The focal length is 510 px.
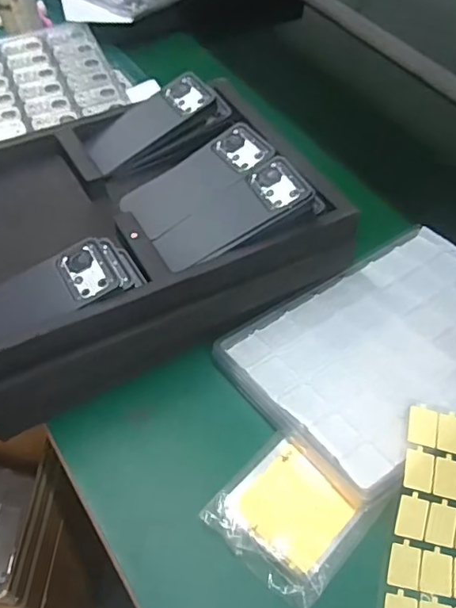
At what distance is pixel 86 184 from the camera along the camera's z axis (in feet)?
1.925

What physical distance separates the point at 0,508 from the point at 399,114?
3.616 ft

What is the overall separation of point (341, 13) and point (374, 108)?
181 mm

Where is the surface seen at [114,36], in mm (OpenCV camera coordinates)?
(-186, -417, 985)

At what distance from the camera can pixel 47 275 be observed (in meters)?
0.497

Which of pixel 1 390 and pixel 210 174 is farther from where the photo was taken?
pixel 210 174

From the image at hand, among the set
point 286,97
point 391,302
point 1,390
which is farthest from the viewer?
point 286,97

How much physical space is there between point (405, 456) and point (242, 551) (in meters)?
0.167

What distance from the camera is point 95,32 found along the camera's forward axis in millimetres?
981

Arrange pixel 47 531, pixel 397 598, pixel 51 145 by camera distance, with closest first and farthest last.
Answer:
pixel 397 598, pixel 51 145, pixel 47 531

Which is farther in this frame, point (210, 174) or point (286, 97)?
point (286, 97)

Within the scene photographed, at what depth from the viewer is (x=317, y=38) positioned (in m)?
1.226

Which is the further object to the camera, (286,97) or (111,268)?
(286,97)

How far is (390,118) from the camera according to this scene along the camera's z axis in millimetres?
1192

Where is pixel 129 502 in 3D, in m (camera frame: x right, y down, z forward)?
(-0.091, 0.184, 0.438)

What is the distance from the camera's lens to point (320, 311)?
1.845 feet

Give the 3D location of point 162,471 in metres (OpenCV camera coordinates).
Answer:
(-0.063, 0.162, 0.463)

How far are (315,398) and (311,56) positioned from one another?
978mm

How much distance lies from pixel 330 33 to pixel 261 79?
178 mm

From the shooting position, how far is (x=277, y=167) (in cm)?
55.3

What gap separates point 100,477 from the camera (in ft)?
1.496

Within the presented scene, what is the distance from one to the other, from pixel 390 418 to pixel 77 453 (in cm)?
30.0

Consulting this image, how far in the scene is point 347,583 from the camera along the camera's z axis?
0.374 m
